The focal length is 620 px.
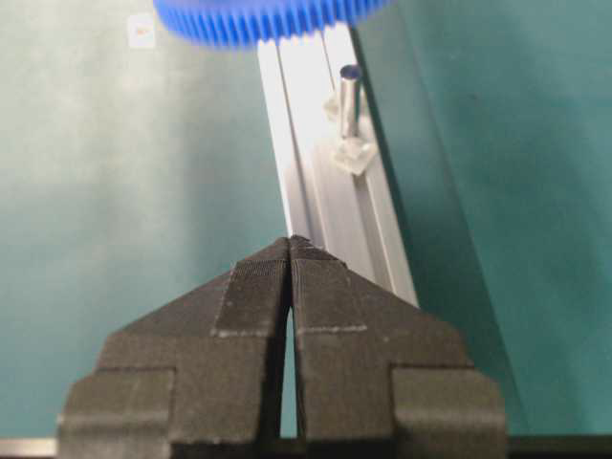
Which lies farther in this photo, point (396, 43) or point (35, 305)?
point (396, 43)

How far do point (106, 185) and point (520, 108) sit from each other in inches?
10.39

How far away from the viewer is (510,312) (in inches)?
13.20

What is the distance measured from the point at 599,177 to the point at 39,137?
0.351 meters

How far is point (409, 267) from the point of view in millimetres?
350

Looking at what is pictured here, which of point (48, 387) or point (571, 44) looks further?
point (571, 44)

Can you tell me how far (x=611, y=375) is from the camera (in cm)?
31.8

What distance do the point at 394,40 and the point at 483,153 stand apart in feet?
0.341

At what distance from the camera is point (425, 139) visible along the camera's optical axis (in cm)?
38.6

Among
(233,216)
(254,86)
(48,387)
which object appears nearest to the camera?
(48,387)

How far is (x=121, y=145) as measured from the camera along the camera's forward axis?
1.313 feet

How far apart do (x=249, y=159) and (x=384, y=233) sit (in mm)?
104

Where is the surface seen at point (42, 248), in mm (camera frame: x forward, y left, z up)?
(373, 156, -6)

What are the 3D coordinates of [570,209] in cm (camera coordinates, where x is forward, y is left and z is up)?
(35.9, -15.5, 1.7)

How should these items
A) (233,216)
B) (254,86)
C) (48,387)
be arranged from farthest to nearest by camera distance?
(254,86), (233,216), (48,387)

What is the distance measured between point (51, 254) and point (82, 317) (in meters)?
0.047

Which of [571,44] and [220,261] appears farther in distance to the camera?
[571,44]

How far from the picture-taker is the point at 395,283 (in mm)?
325

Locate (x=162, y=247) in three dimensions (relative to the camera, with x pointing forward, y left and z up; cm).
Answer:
(36.7, 8.3, -0.5)

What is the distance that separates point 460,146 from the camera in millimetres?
382

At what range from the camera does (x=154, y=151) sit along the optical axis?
1.301 feet

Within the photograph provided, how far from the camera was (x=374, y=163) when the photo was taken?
35.7 centimetres
